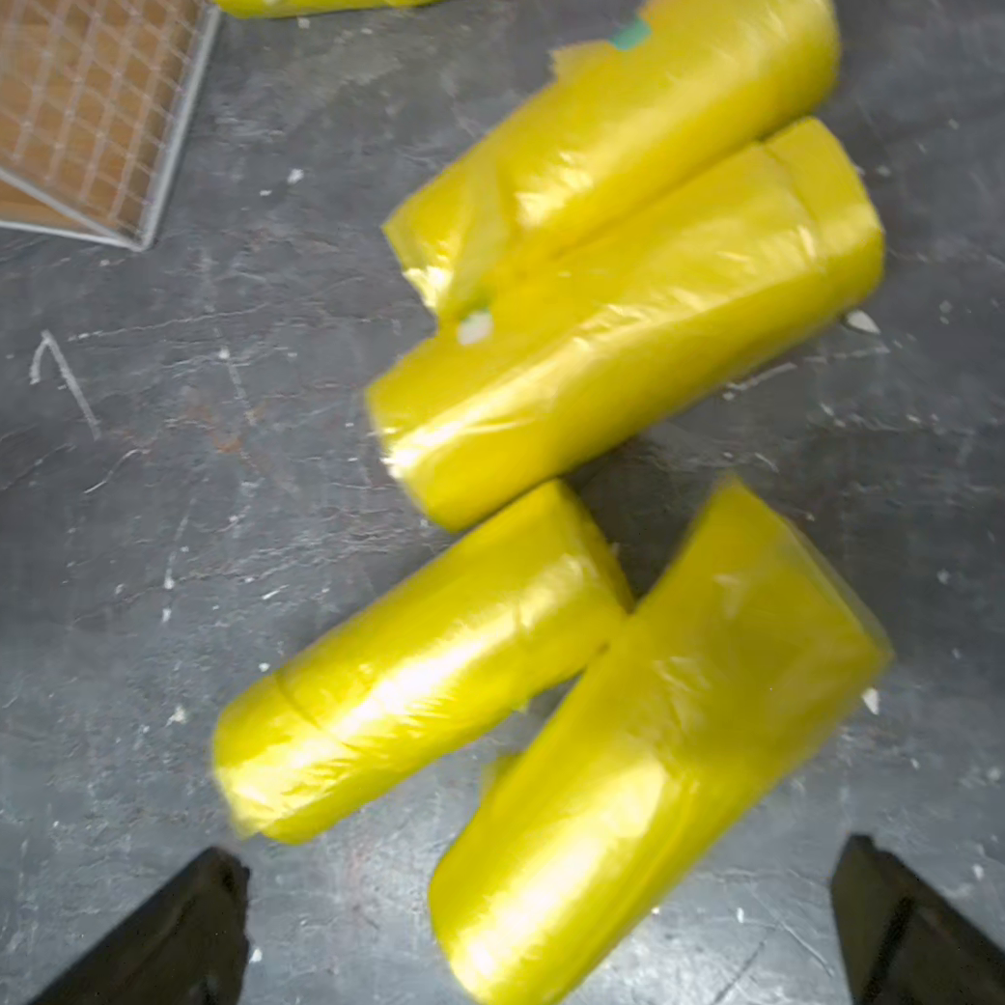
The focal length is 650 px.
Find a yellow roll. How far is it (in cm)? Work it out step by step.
Location: (734, 672)
Edges: (476, 999), (818, 556)
Size in pixels = sqrt((818 - 476)^2 + (999 - 556)^2) = 560 px
Real size ≈ 13.0 cm
Distance = focal length * real size / size in pixels = 650 * 13.0 / 560 = 15.1 cm
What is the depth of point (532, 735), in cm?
21.6
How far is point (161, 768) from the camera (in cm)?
26.2
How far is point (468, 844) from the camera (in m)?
0.177
